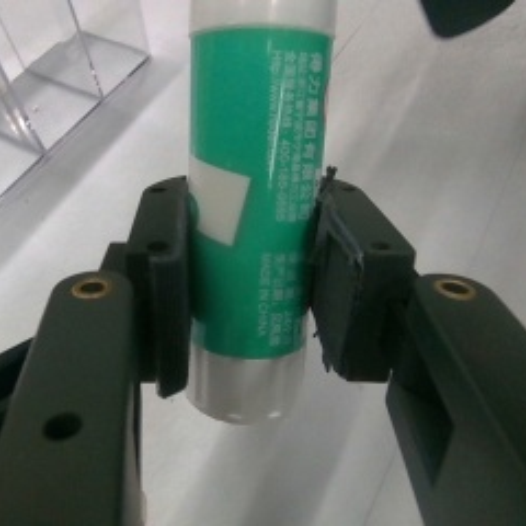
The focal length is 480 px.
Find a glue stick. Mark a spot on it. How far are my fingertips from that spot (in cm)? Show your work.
Where the fingertips would meet: pixel (236, 242), depth ≈ 10.8 cm
Glue stick: pixel (261, 38), depth ≈ 7.1 cm
Forward = object depth - fingertip depth = 7.1 - 10.8 = -3.7 cm
Right of the fingertips ≈ 0.2 cm
Down from the fingertips ≈ -2.9 cm
Distance = √(forward² + right² + down²) = √((-3.7)² + 0.2² + (-2.9)²) = 4.7 cm
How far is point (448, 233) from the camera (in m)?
0.17
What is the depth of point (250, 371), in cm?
8.4
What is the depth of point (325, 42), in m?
0.07
